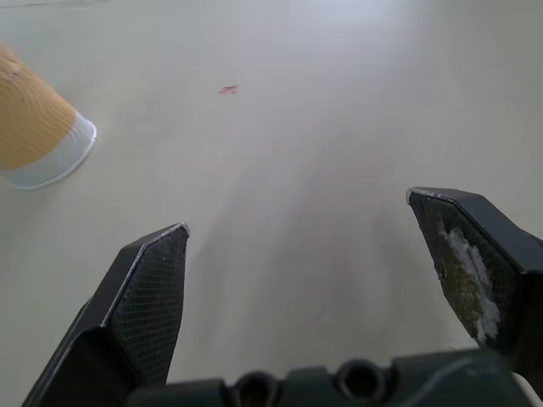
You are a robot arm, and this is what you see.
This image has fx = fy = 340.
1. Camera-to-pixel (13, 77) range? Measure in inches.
7.2 inches.
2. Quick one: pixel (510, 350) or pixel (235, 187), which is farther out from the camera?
Pixel (235, 187).
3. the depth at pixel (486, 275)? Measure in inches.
2.6 inches.
